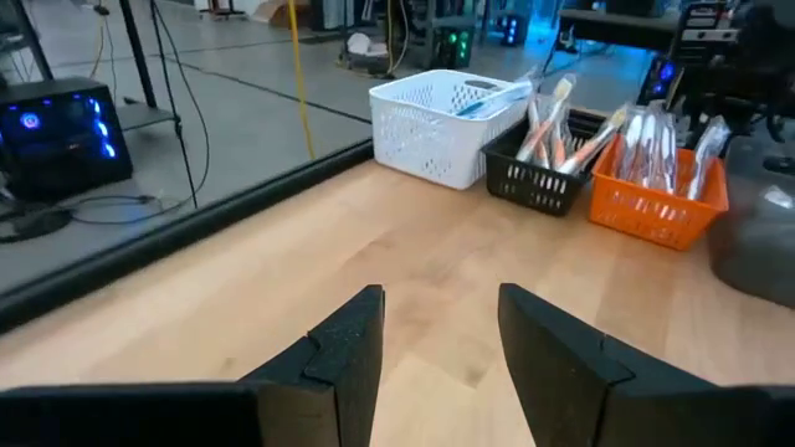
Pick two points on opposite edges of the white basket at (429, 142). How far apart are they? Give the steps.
Actual size ≈ 13.8 cm
Opposite edges: (371, 111), (493, 137)
Size in the image = √((493 − 371)² + (137 − 111)²) = 125 px
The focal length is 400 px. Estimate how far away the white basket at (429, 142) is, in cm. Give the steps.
Depth = focal length × actual size / size in the image = 400 × 13.8 / 125 = 44.2 cm
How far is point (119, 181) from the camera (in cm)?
208.2
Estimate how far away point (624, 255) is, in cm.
37.0
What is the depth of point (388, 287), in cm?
31.1
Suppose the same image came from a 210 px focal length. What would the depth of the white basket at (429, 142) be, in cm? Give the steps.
Depth = focal length × actual size / size in the image = 210 × 13.8 / 125 = 23.2 cm
